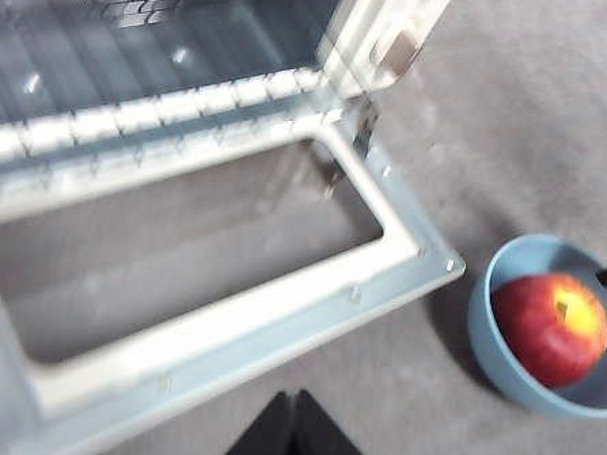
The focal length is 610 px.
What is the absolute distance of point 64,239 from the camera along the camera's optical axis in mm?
367

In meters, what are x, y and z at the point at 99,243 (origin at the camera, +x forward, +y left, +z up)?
(0.374, 0.124, -0.010)

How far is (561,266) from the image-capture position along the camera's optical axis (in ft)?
1.45

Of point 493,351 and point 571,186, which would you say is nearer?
point 493,351

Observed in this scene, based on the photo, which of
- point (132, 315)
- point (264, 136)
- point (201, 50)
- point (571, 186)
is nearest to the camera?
point (132, 315)

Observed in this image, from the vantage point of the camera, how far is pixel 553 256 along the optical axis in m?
0.44

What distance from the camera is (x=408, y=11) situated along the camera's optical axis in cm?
41.4

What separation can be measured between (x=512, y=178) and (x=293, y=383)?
0.930 ft

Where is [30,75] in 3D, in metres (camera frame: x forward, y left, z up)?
(0.401, 0.175, 0.098)

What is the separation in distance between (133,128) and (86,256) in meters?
0.08

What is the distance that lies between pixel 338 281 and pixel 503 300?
4.86 inches

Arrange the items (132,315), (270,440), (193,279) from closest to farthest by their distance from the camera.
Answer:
(270,440), (132,315), (193,279)

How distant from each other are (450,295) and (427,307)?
0.95 inches

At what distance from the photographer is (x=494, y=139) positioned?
1.818 feet

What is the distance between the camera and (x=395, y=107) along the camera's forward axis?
0.53 m

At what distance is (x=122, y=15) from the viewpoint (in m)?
0.45

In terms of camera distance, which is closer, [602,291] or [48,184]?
[48,184]

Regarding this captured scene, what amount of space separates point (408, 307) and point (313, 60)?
0.19 m

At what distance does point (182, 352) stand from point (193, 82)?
215mm

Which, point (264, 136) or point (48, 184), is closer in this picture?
point (48, 184)

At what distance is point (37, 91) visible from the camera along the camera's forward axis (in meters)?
0.40

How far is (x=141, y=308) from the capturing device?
36.0 centimetres

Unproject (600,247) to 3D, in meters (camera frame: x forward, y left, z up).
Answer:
(0.528, -0.251, -0.018)
